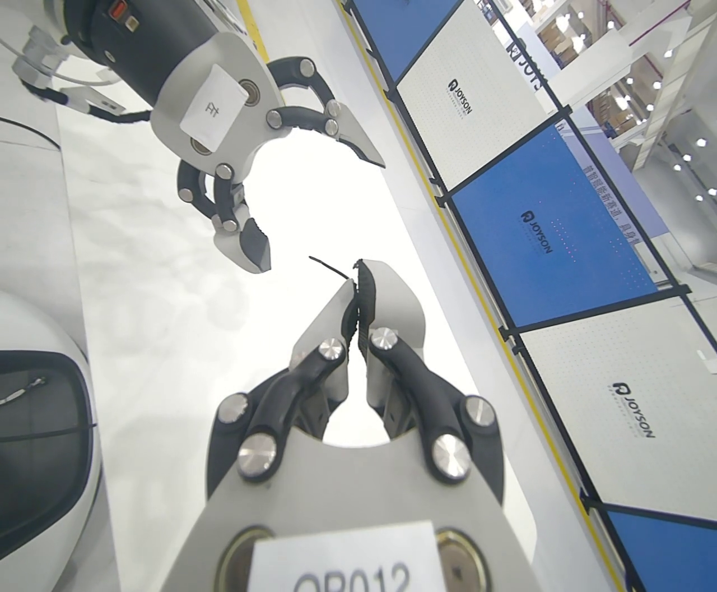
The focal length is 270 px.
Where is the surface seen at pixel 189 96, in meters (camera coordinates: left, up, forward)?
(0.092, 0.097, 0.130)

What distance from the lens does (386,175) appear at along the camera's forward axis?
80.08 inches

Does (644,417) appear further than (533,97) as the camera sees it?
No

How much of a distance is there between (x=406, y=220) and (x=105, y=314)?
6.256ft

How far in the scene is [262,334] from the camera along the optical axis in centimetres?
31.0

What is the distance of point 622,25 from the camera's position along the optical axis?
13.428 ft

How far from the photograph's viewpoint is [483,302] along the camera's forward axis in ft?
7.236

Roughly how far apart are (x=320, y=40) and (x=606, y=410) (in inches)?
144.15

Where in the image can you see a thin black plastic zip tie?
(334, 270)

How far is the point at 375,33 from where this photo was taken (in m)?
2.679

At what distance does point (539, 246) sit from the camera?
1.982 m

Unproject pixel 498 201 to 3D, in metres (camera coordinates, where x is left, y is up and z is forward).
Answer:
(-1.138, 0.679, 2.145)

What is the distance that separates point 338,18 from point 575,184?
2.783 metres

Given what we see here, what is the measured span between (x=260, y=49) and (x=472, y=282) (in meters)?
2.301

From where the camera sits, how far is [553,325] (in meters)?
1.950

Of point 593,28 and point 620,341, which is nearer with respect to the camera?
point 620,341

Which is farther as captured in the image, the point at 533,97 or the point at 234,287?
the point at 533,97

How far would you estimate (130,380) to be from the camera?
21.6cm
